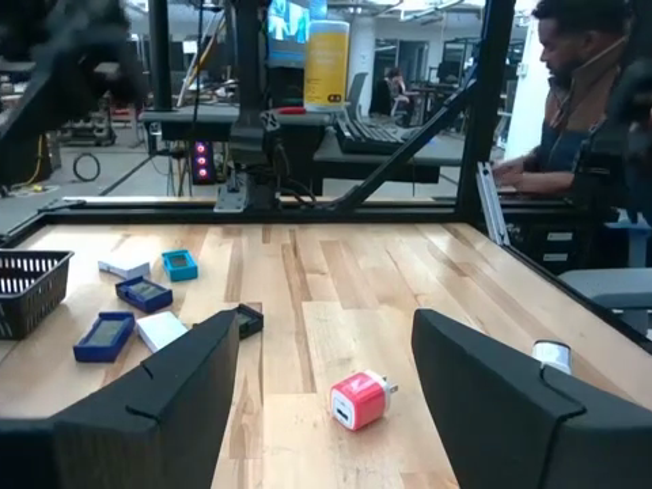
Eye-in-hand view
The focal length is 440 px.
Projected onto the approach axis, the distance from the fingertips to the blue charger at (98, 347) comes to 23.5 centimeters.
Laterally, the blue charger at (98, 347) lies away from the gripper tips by 17.7 centimeters left.
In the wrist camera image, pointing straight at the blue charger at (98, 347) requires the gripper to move down.
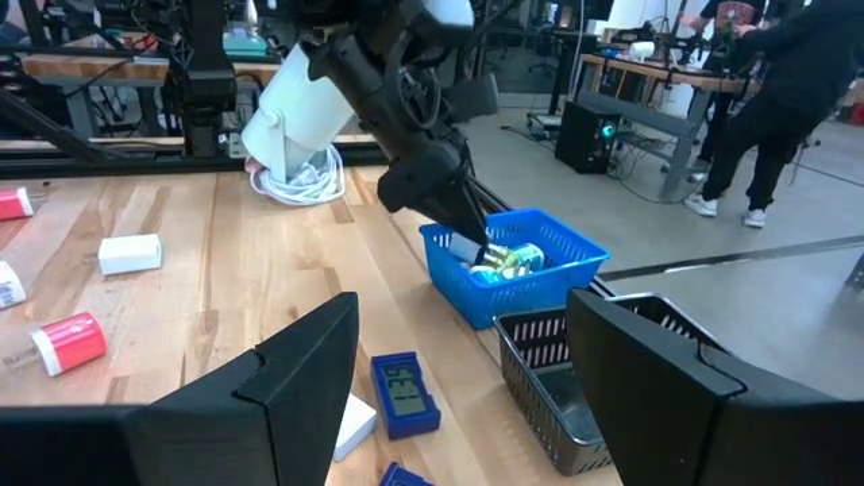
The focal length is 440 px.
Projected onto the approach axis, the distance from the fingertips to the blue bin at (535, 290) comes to 24.7 centimeters.
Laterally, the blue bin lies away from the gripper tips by 8.0 centimeters right.
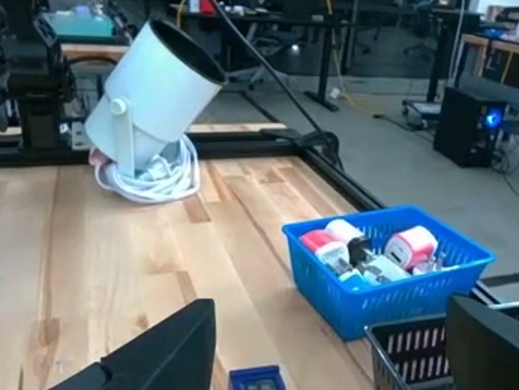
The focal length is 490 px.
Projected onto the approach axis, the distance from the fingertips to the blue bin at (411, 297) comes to 24.7 centimeters.
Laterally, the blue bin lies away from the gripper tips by 8.0 centimeters right.
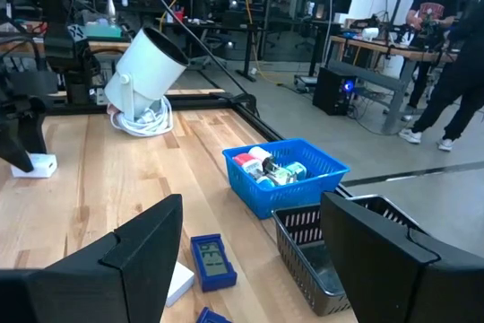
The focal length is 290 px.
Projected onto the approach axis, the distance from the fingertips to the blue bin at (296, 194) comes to 24.5 centimeters.
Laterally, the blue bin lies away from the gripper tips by 7.5 centimeters right.
